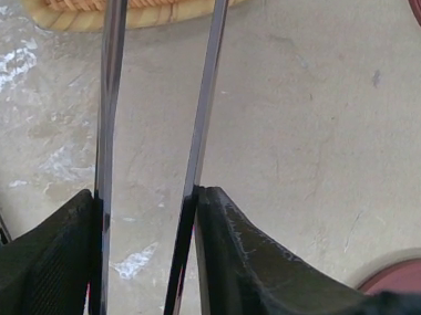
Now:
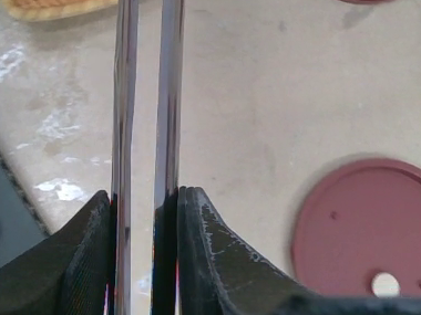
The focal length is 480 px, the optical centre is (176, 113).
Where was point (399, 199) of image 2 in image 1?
out of view
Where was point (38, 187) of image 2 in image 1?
hidden
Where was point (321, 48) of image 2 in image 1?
[415, 114]
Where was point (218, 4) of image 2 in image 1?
[306, 35]
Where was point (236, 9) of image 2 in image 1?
[326, 45]
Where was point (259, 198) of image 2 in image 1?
hidden
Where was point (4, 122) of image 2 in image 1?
out of view
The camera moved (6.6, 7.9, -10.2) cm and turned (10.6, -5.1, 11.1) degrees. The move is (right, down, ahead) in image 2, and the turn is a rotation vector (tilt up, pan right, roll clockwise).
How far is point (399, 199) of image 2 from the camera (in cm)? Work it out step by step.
In image 1: out of view, so can't triangulate
Depth ≈ 38.5 cm
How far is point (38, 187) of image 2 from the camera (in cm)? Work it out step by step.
In image 1: hidden, so can't triangulate
Depth ≈ 36.4 cm
